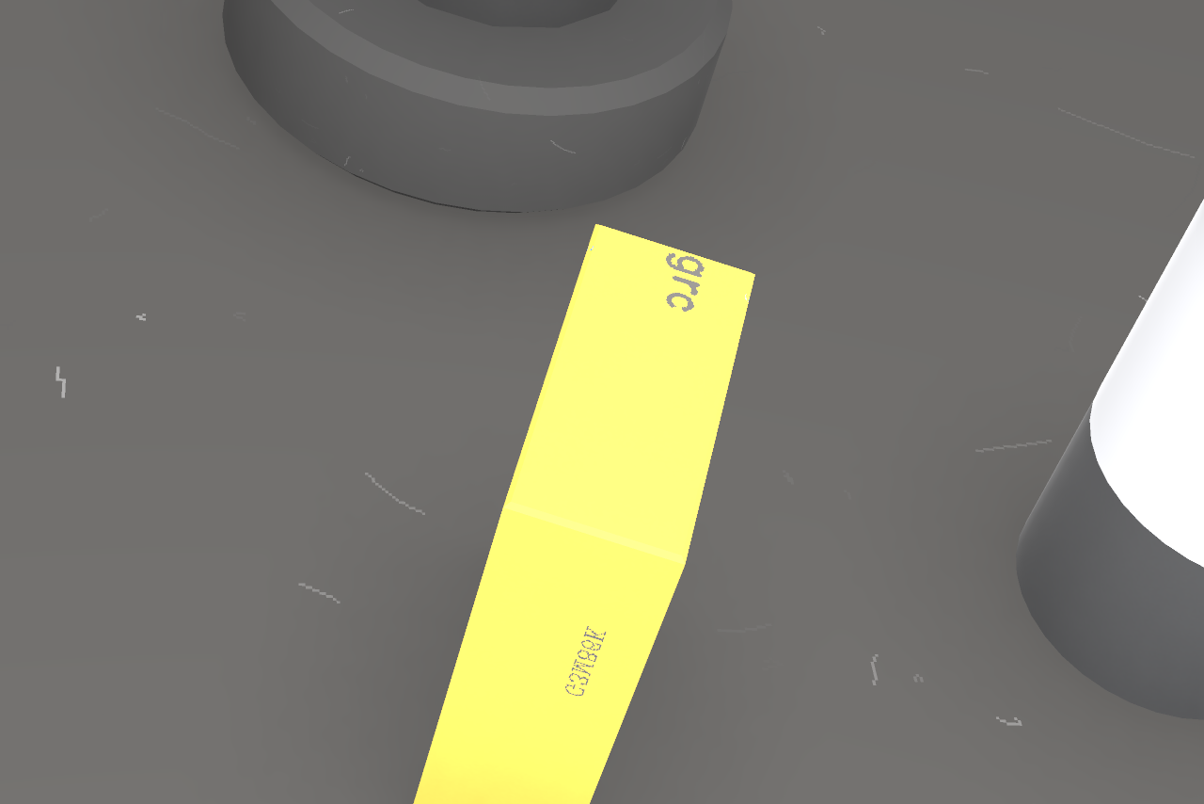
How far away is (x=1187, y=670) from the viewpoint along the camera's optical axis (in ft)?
1.432

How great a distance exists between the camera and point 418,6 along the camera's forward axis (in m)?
0.486

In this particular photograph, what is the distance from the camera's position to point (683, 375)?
0.357 meters

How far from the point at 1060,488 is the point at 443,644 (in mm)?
123

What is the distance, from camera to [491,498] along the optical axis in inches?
17.51

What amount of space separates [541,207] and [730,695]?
0.410ft

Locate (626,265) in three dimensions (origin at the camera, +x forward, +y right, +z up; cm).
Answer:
(37.1, 0.4, 2.2)

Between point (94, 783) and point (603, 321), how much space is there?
0.375ft

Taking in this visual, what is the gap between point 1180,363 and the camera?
15.93 inches

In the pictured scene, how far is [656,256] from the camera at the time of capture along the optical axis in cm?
37.4

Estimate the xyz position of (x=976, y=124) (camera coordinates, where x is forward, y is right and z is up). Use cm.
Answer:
(56.2, 9.0, 6.7)

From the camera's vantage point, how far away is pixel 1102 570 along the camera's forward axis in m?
0.434

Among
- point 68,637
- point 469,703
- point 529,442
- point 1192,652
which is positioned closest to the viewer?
point 529,442

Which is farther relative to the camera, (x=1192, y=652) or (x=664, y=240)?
(x=664, y=240)

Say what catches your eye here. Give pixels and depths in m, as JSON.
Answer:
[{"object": "box", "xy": [591, 527], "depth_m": 0.332}]

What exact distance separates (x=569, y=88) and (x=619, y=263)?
11.6 cm

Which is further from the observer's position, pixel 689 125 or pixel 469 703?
pixel 689 125

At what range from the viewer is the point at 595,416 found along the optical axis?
1.138ft
